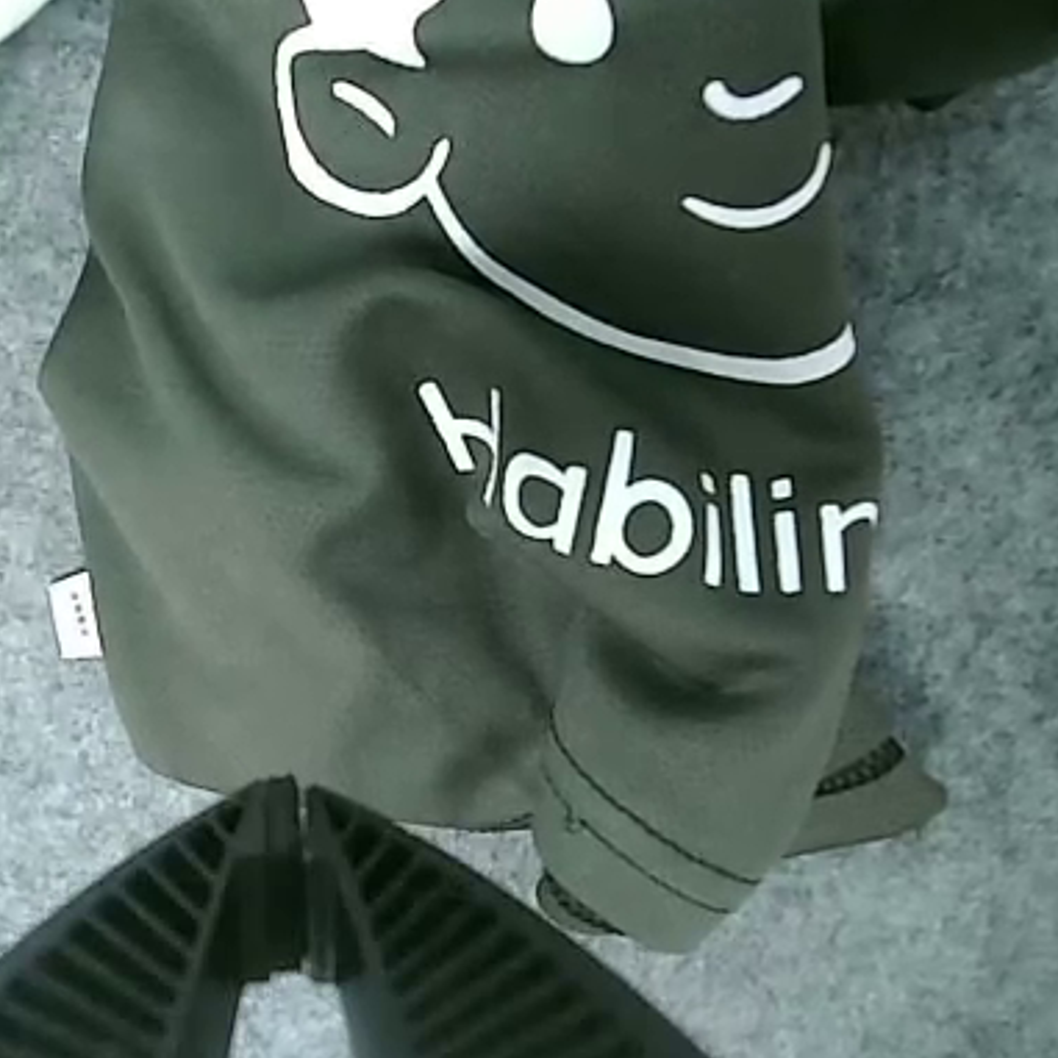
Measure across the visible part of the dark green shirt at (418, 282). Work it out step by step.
Real size ≈ 10.4 cm
Edge pixels: (81, 178), (876, 425)
Size in the image = √((876 − 81)² + (425 − 178)²) = 832 px
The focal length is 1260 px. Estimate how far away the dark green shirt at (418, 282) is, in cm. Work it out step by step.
Depth = focal length × real size / size in the image = 1260 × 10.4 / 832 = 15.8 cm
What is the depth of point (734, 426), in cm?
15.2
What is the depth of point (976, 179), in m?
0.170
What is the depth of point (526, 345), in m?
0.153
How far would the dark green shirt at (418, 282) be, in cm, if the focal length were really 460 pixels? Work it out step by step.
Depth = focal length × real size / size in the image = 460 × 10.4 / 832 = 5.8 cm
